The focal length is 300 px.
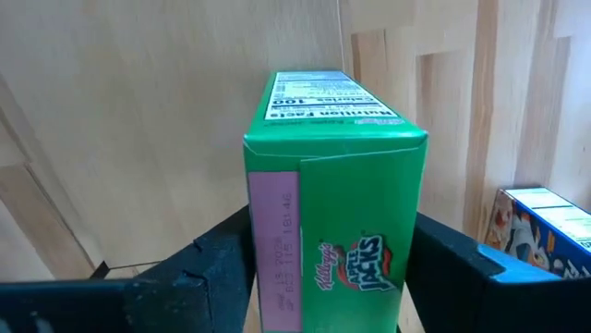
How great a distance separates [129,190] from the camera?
205 mm

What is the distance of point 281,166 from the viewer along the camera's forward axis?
70 mm

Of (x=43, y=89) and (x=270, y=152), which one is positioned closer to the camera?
(x=270, y=152)

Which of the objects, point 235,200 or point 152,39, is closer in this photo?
point 152,39

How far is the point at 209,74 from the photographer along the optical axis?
0.176m

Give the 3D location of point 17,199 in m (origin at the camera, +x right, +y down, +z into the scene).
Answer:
(-0.240, 0.027, 0.252)

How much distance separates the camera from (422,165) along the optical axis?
0.235 ft

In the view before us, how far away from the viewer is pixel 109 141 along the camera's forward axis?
190 mm

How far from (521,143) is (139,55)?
11.65 inches

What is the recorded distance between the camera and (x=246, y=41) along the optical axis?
0.556 ft

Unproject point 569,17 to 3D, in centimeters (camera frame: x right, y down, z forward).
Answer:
(19.4, -10.8, 21.4)

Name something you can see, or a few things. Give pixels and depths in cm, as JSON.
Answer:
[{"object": "upright green cereal box", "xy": [333, 213], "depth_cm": 7.6}]

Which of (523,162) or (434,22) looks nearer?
(434,22)

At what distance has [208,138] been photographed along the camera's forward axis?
192 millimetres

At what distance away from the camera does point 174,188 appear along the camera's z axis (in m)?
0.206

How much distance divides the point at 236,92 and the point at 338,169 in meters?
0.128

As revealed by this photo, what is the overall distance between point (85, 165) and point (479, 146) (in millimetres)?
300

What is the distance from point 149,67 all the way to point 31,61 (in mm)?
65
